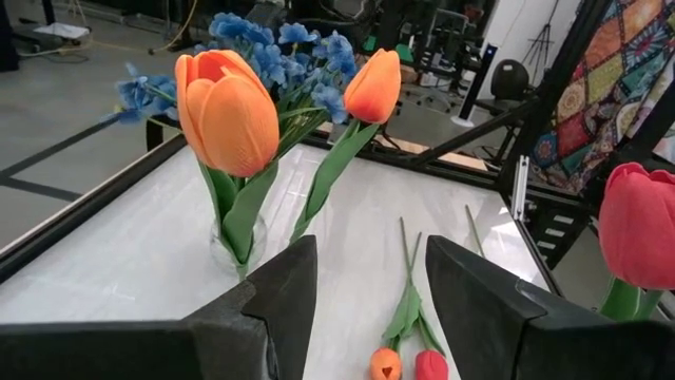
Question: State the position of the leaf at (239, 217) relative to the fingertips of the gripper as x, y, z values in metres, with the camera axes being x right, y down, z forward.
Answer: (-0.059, -0.007, 0.056)

